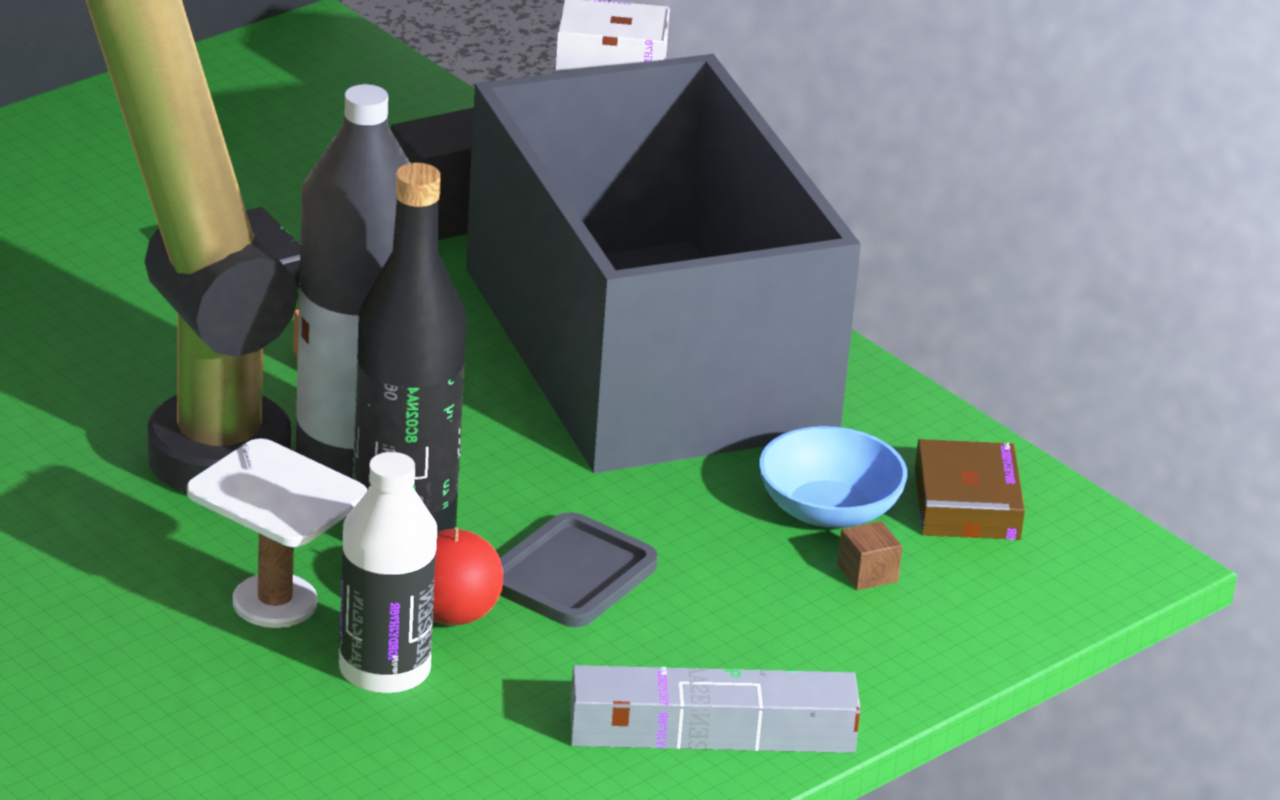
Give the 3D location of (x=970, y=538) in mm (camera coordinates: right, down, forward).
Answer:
(243, 102, 3084)

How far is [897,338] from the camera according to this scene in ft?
12.618

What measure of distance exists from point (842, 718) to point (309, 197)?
20.99 inches

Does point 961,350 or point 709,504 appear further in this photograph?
point 961,350

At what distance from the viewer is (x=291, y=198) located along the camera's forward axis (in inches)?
135.02

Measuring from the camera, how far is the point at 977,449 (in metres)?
3.134

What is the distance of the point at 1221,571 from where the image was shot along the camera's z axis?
10.070ft

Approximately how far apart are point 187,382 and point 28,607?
214 mm

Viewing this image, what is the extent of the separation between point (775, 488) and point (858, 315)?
83.7cm

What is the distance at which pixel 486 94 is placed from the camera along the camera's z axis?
127.87 inches

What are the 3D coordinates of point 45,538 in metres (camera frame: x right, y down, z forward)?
(-0.427, 0.100, 3.010)

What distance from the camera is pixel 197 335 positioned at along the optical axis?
9.883ft

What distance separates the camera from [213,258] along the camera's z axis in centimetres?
296.7

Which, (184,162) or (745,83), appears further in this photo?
(745,83)

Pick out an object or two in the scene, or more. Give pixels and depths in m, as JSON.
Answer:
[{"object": "box", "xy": [969, 489], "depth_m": 3.088}, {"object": "bottle", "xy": [413, 354], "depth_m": 2.916}]

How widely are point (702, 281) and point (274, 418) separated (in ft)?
1.092

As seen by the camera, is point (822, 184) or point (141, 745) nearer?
point (141, 745)

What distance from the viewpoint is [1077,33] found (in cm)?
353.3
